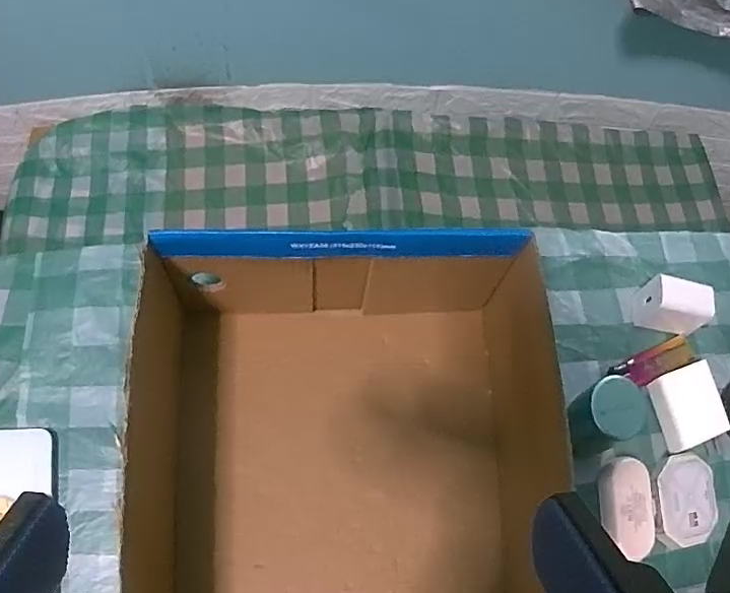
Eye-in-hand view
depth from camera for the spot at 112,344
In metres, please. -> about 0.421 m
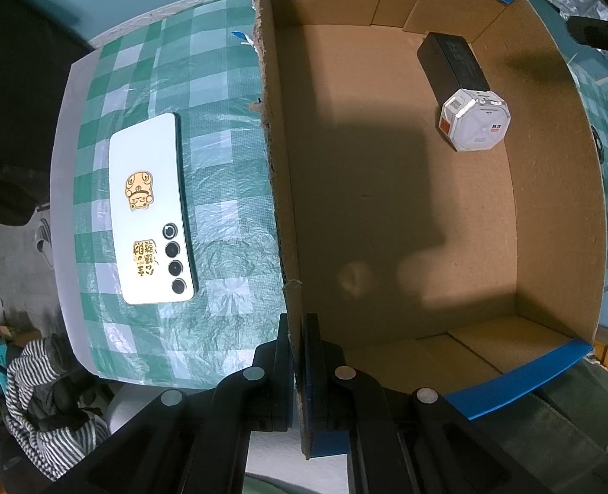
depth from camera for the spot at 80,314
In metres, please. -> about 0.200 m
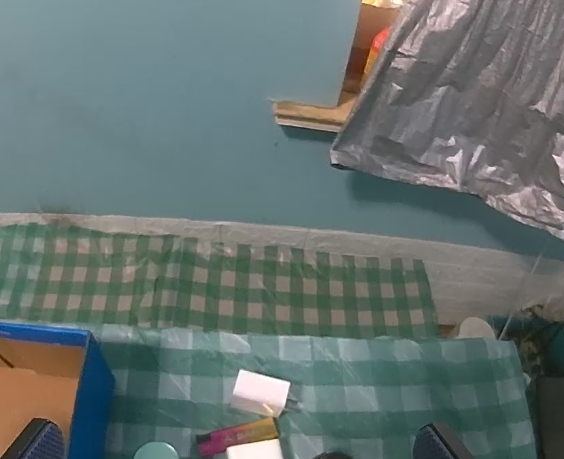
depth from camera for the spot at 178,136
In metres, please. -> about 0.754 m
